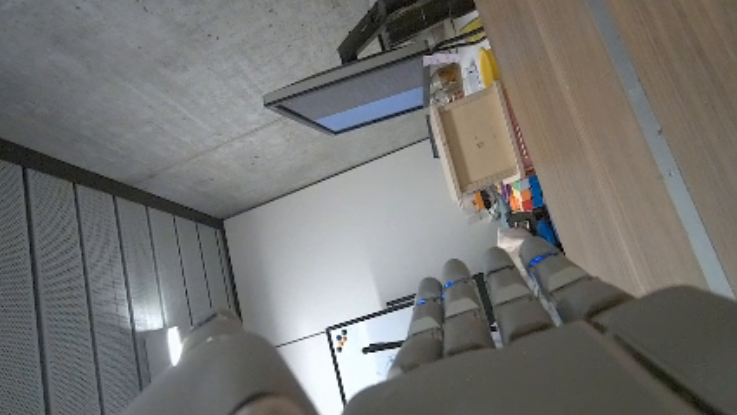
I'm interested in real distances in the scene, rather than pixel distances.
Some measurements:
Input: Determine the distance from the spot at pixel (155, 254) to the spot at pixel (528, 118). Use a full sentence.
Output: The 3D distance between the spot at pixel (155, 254) and the spot at pixel (528, 118) comes to 196.1 centimetres.
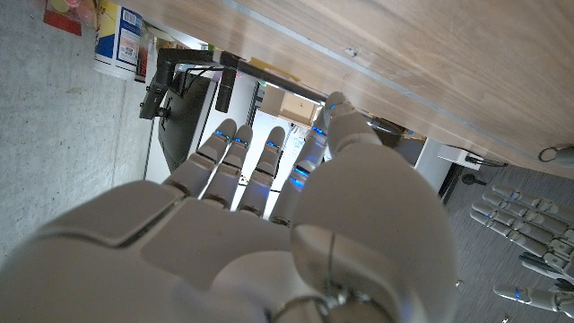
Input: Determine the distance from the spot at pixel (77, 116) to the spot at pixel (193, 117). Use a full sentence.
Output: The 3D distance between the spot at pixel (77, 116) and the spot at pixel (193, 117) comes to 58.3 centimetres.
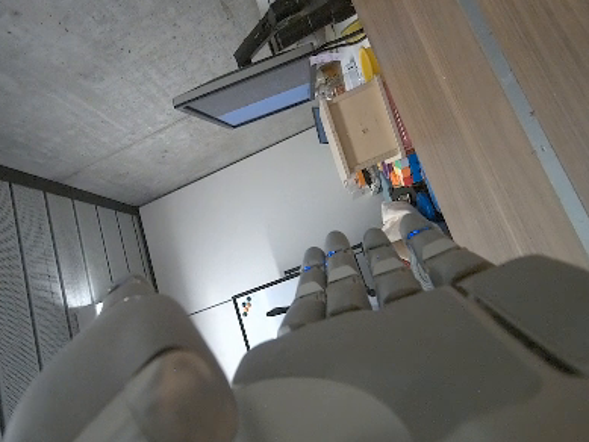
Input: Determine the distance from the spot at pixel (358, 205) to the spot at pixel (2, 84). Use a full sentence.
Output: The 3D distance between the spot at pixel (358, 205) and the spot at pixel (2, 84) comes to 195.6 centimetres.
